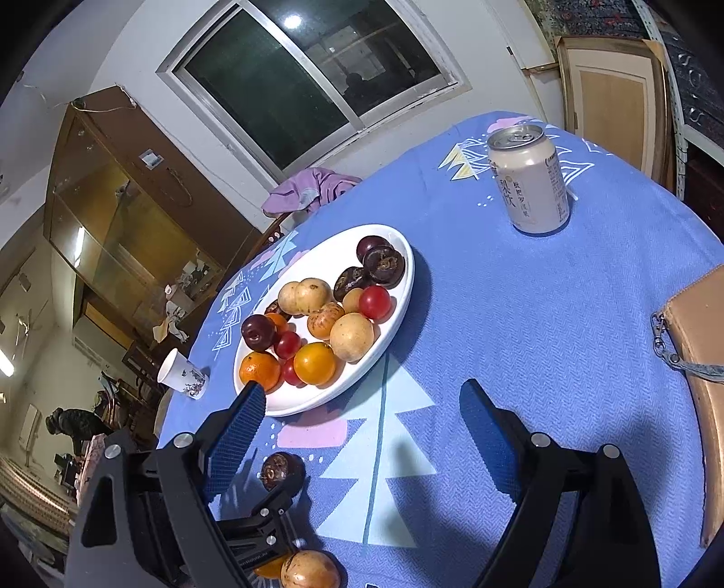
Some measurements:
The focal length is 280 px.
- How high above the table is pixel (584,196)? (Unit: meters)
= 0.000
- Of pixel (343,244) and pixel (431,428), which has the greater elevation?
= pixel (343,244)
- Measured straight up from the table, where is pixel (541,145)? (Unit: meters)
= 0.081
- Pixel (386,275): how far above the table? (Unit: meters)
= 0.024
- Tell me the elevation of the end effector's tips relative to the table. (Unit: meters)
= 0.081
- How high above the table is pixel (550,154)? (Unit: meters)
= 0.073
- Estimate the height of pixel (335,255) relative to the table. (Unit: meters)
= 0.018
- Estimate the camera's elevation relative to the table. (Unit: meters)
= 0.179
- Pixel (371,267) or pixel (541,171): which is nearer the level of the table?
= pixel (371,267)
